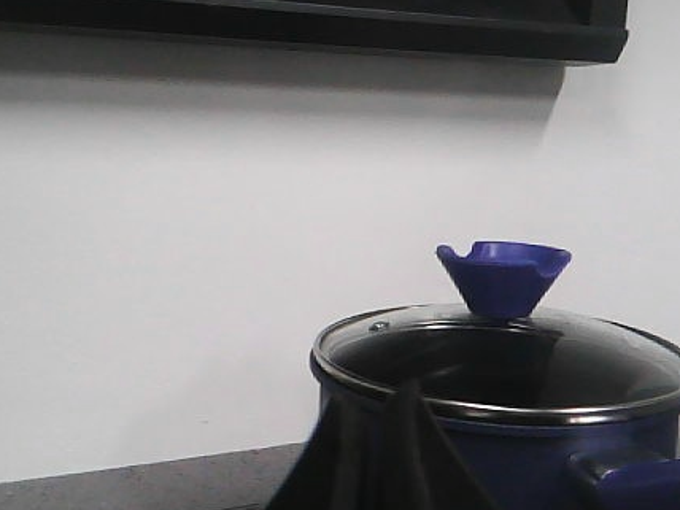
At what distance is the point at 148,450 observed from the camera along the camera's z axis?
58.6 cm

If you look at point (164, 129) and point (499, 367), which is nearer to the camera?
point (499, 367)

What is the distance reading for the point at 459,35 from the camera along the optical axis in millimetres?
545

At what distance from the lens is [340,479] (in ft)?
0.277

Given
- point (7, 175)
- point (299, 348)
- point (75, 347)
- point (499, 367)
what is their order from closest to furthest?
1. point (499, 367)
2. point (7, 175)
3. point (75, 347)
4. point (299, 348)

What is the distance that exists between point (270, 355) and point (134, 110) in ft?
0.675

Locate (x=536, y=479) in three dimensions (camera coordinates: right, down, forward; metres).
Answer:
(0.071, 0.080, 0.283)

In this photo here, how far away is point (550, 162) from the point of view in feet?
2.169

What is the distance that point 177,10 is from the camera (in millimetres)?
473

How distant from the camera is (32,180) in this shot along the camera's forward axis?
0.526 meters

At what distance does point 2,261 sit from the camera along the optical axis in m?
0.527

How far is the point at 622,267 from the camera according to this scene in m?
0.703

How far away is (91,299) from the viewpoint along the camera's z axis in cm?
55.1

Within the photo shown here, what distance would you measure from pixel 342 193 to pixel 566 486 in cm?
35.4

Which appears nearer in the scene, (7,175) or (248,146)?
(7,175)

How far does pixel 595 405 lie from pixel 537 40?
0.359m

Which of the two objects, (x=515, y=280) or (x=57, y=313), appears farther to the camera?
(x=57, y=313)

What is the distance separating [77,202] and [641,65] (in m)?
0.482

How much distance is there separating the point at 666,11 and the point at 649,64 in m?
0.048

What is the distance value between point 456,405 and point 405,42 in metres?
0.320

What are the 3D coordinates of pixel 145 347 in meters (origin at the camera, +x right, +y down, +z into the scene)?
(-0.139, 0.065, 0.570)

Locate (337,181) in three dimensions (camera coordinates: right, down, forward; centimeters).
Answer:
(-0.2, -5.6, 59.8)

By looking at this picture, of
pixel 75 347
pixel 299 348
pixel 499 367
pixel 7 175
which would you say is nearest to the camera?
pixel 499 367
